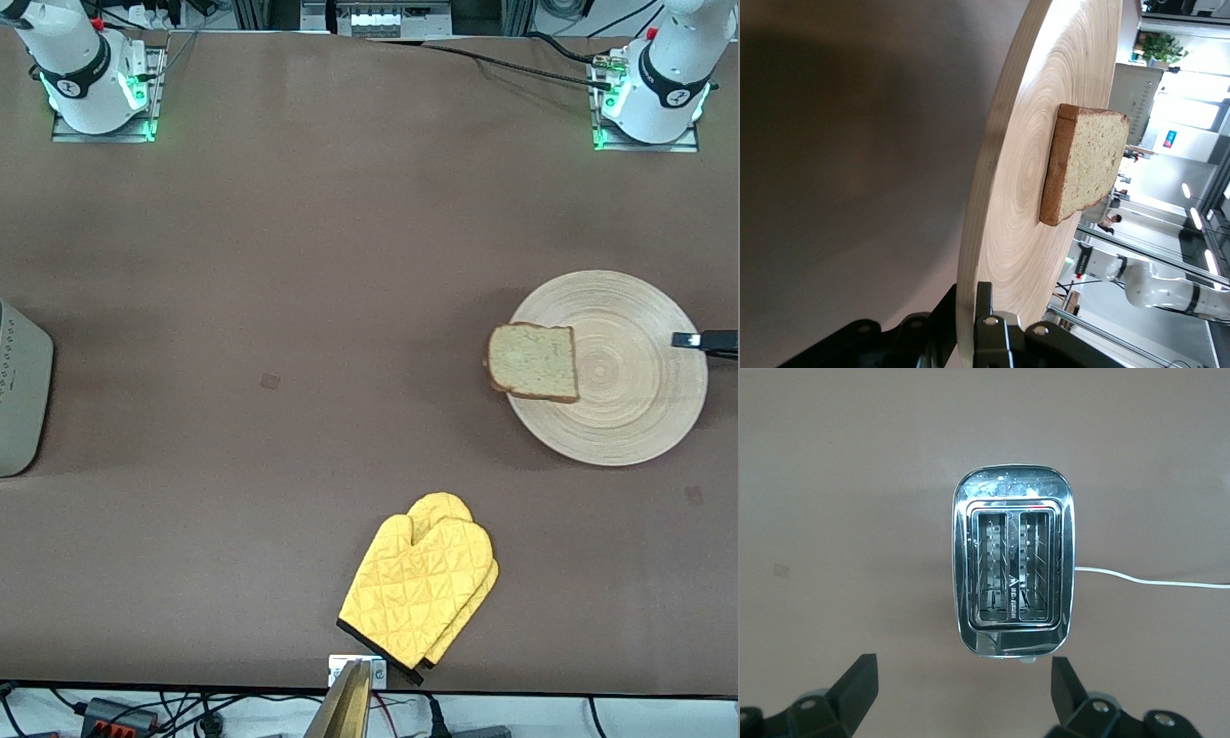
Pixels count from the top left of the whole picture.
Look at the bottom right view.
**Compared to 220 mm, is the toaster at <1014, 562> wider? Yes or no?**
No.

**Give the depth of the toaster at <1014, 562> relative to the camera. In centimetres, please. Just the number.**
37.6

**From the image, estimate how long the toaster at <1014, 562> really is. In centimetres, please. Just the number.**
24.7

